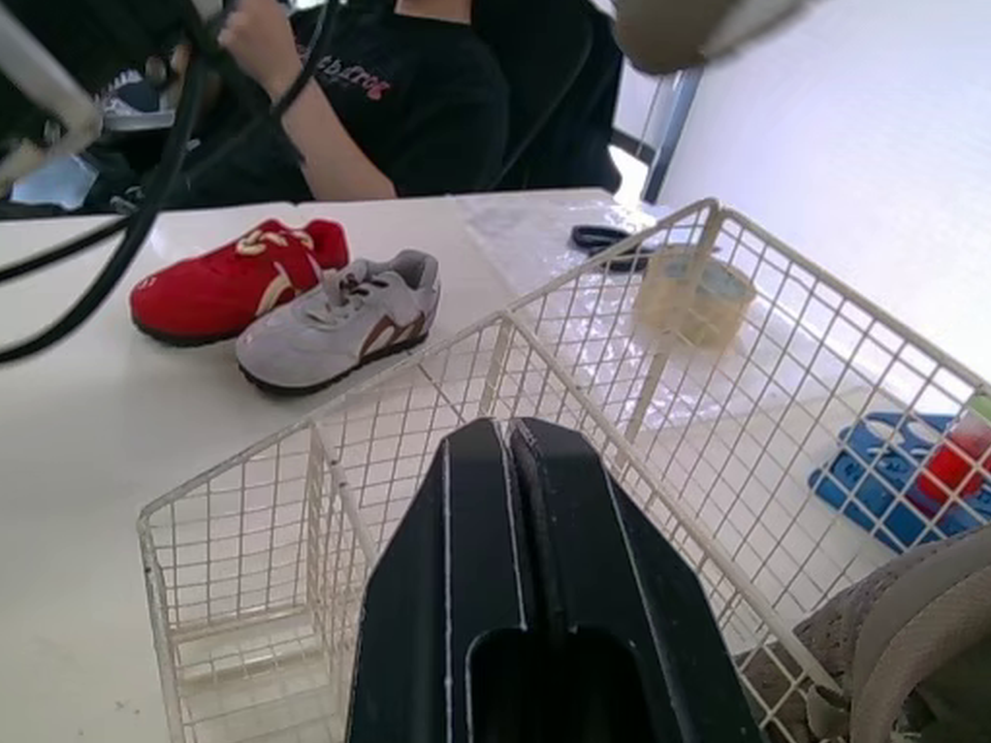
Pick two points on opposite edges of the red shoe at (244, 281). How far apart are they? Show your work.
Actual span ≈ 16.4 cm
Edges: (142, 330), (344, 235)
Span in the image = √((344 - 142)² + (330 - 235)²) = 223 px
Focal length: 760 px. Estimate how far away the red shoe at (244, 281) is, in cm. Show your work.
Depth = focal length · actual span / span in the image = 760 · 16.4 / 223 = 55.9 cm
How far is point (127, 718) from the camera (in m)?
0.325
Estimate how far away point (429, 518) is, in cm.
7.4
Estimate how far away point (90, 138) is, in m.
0.222
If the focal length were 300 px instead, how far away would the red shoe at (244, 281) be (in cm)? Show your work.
Depth = focal length · actual span / span in the image = 300 · 16.4 / 223 = 22.1 cm
